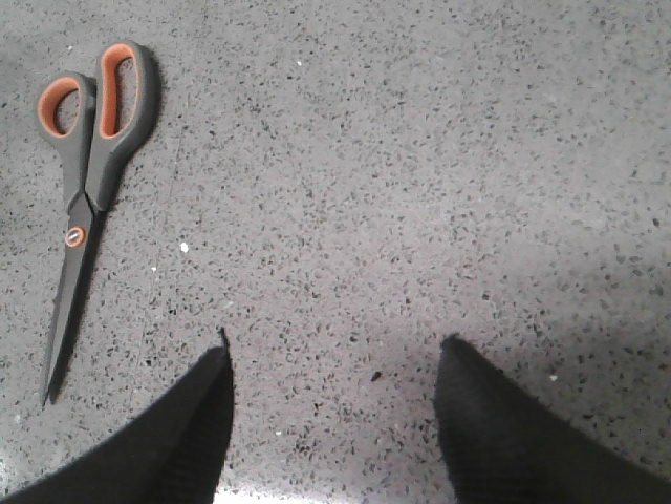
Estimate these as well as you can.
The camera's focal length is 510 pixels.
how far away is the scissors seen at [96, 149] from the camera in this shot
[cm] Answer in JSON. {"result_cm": 27.9}
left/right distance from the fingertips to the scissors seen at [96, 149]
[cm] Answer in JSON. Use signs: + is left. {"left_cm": 12.9}
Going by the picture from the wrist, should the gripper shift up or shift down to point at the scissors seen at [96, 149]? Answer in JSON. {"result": "up"}
